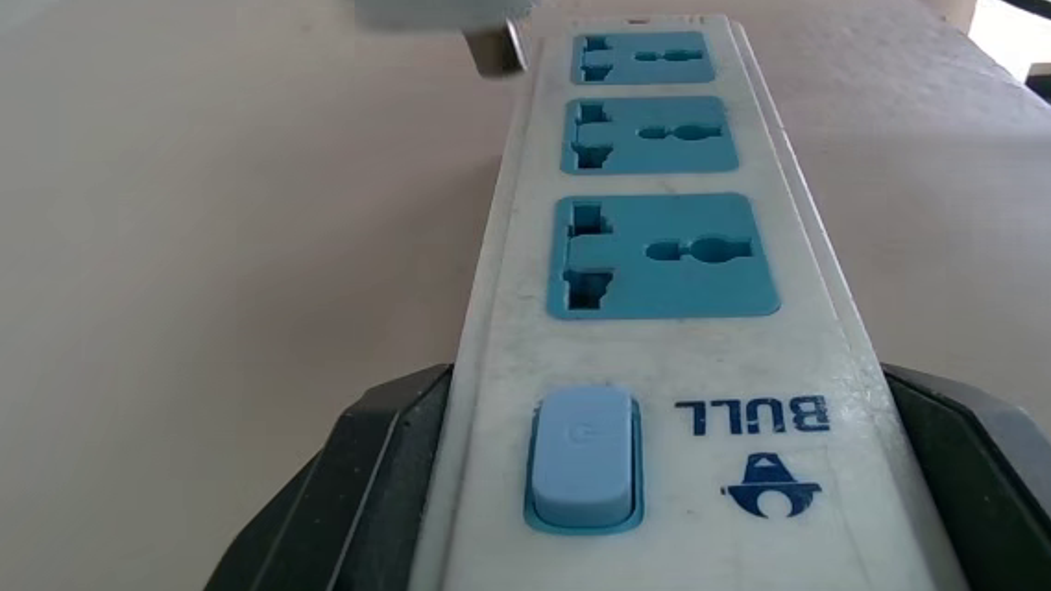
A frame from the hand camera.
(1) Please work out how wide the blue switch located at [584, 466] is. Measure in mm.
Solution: approximately 11mm
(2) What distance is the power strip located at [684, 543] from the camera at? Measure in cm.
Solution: approximately 7.3cm
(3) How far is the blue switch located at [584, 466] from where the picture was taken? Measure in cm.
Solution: approximately 7.7cm
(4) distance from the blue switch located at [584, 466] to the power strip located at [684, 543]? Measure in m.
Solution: approximately 0.013m
